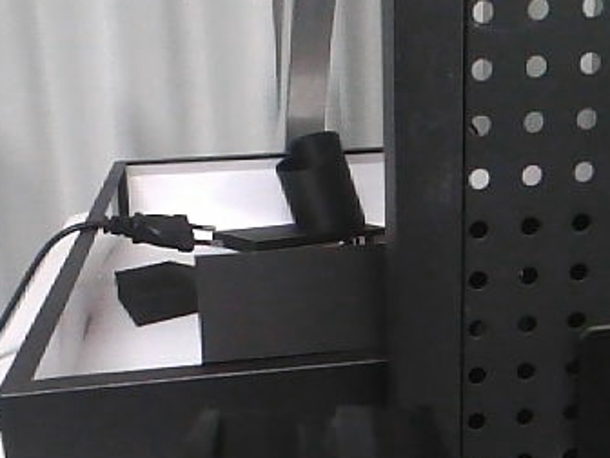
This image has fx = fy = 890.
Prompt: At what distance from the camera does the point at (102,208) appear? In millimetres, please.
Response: ~544 millimetres.

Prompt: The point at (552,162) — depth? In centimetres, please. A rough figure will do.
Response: ~26 centimetres.

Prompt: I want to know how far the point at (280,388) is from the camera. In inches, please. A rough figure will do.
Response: ~12 inches.

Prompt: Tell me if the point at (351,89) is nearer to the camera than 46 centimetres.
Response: No.

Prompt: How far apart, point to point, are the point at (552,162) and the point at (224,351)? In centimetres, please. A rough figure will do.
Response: ~13 centimetres.

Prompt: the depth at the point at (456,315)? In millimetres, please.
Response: ~275 millimetres.

